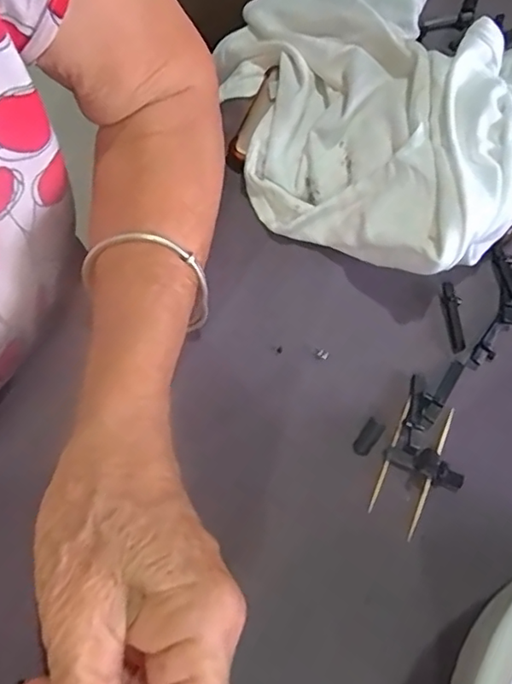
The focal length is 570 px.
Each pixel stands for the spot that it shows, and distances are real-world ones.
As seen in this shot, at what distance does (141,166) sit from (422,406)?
17.3cm

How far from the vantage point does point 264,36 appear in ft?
1.132

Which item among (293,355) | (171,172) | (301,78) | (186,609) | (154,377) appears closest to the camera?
(186,609)

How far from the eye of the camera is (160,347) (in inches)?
9.05

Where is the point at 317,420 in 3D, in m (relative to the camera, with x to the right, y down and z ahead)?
(0.030, 0.035, 0.271)

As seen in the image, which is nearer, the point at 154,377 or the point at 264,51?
the point at 154,377

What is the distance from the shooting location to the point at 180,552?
7.57 inches

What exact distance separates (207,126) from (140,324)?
110 mm

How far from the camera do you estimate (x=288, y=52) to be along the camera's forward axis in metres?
0.326

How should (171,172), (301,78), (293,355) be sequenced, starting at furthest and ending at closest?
(301,78)
(293,355)
(171,172)

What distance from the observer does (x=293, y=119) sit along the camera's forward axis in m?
0.305

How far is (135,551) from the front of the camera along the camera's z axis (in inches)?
7.49

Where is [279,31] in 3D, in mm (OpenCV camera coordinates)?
(15, -197, 337)

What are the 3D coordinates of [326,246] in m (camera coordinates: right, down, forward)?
(0.038, -0.052, 0.299)

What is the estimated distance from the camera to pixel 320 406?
27.3 centimetres

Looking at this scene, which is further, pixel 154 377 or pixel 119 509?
pixel 154 377

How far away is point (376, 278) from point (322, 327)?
1.59 inches

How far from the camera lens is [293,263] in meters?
0.302

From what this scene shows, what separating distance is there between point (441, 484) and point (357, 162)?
0.538 feet

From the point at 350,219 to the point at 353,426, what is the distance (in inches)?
4.02

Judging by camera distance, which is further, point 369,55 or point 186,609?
point 369,55

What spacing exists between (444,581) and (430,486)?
0.037 metres

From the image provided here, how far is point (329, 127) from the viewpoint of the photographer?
11.69 inches
